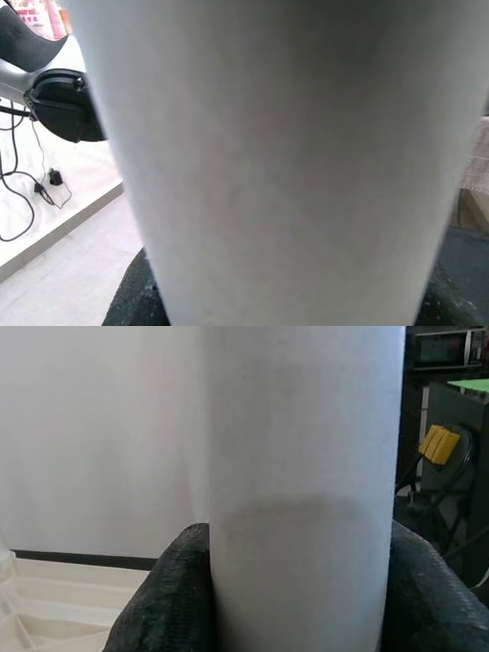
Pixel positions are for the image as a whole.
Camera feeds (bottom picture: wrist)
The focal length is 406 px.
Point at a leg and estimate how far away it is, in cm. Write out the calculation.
Location: (300, 502)
Endpoints: (209, 490), (394, 490)
Apparent size = 394 - 209 = 185 px
Actual size ≈ 2.9 cm
Depth = focal length · actual size / apparent size = 406 · 2.9 / 185 = 6.4 cm
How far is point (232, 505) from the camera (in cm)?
6.1
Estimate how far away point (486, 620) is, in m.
0.057
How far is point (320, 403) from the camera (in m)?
0.057
